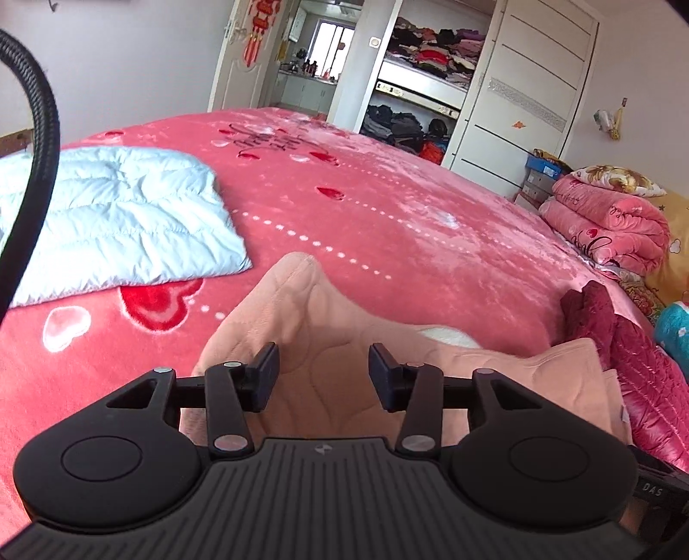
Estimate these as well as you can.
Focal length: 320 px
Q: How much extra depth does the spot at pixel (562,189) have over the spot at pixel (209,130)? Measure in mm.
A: 547
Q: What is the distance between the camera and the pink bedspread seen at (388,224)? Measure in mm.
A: 439
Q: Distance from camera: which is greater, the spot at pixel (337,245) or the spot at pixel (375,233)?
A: spot at pixel (375,233)
